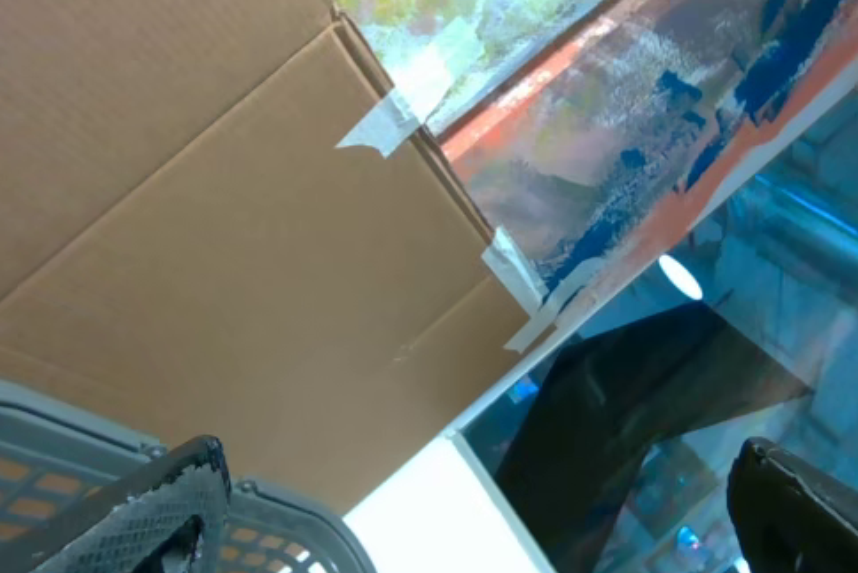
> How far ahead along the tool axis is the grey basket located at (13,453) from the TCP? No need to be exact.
8 inches.
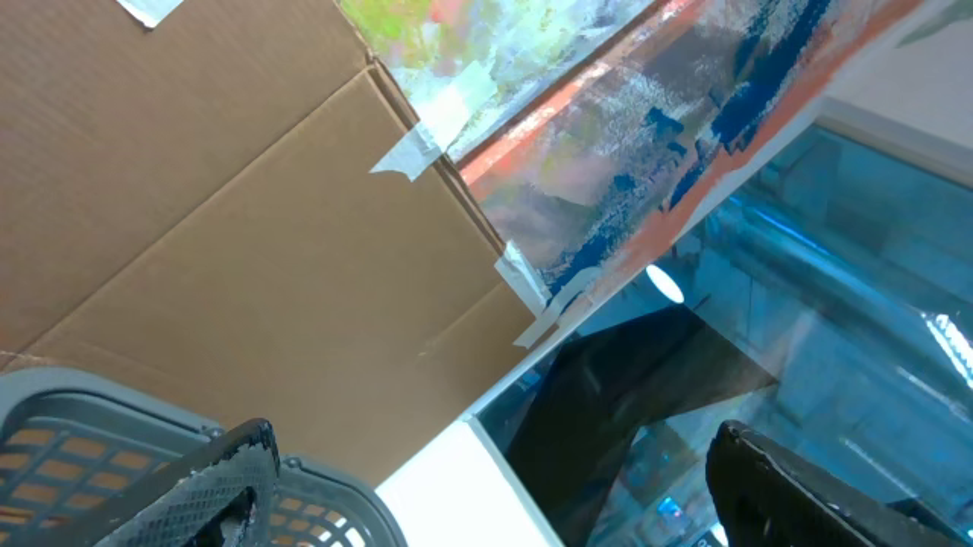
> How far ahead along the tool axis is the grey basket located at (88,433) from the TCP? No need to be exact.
8 inches.
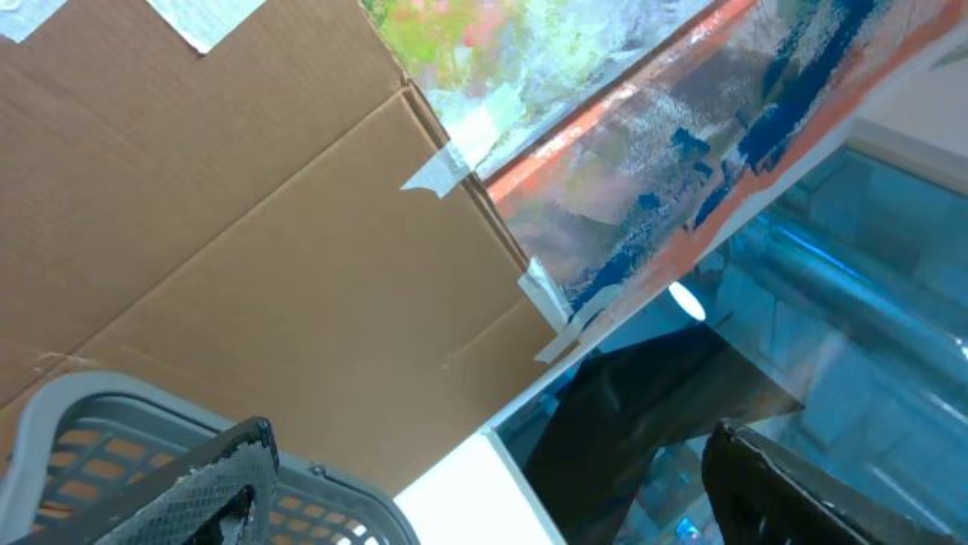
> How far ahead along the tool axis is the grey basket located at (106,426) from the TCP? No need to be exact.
8 inches.
